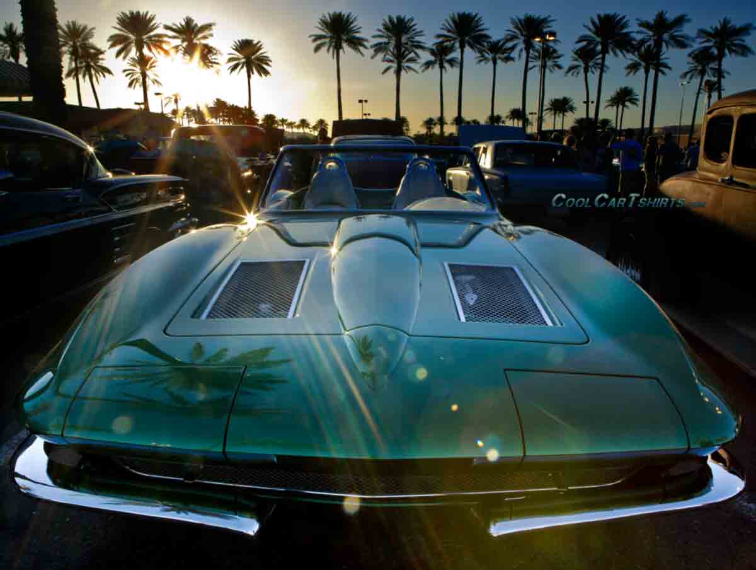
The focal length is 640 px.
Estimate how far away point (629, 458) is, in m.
1.48
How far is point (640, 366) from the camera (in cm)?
164.8
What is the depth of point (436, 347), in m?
1.63
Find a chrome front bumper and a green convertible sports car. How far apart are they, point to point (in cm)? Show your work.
Chrome front bumper: at (250, 521), depth ≈ 153.1 cm
Green convertible sports car: at (373, 363), depth ≈ 157.0 cm
Offset in the image plane ≈ 47.7 cm
Depth offset = 157.0 - 153.1 = 3.9 cm
Distance = sqrt(offset in the image plane^2 + depth offset^2) = sqrt(47.7^2 + 3.9^2) = 47.9 cm
